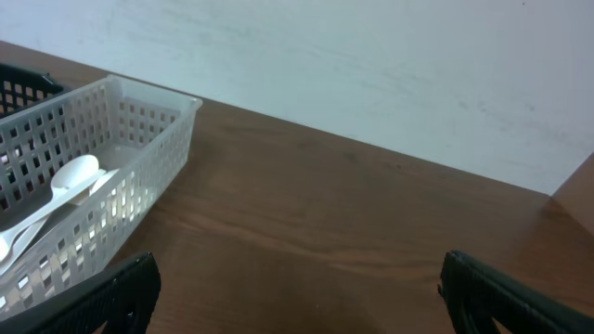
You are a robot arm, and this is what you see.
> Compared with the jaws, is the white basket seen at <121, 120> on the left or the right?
Should be left.
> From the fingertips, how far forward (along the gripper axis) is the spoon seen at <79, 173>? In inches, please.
8.1 inches along the approach axis.
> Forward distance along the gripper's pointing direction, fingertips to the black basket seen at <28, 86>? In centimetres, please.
Around 26.5 centimetres to go.
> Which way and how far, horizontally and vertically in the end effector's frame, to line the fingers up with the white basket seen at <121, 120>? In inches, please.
Shift 8.8 inches to the left and 1.4 inches down.
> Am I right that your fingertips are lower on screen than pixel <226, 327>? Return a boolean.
False.
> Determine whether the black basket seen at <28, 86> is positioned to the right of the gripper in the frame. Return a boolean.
false
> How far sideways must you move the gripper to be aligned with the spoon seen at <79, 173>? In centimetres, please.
Something like 22.6 centimetres to the left.
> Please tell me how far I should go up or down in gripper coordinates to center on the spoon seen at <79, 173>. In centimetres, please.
The TCP, moving up or down in the gripper's own frame to center on the spoon seen at <79, 173>, needs to go 6.5 centimetres down.
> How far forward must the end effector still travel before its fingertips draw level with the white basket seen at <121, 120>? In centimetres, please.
Still 29.8 centimetres.
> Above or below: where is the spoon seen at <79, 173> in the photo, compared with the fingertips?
The spoon seen at <79, 173> appears above the fingertips in the photo.
